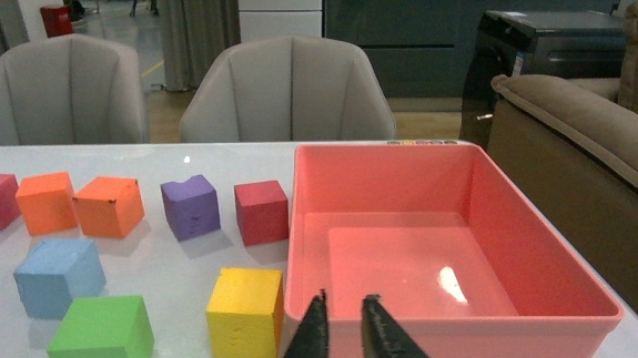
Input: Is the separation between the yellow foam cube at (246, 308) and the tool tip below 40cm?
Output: yep
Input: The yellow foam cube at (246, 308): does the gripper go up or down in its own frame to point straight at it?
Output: The gripper should go down.
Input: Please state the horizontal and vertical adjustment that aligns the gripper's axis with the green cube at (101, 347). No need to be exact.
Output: It's 16cm left and 20cm down in the gripper's frame.
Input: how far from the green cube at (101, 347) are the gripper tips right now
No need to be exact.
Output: 31cm, roughly.
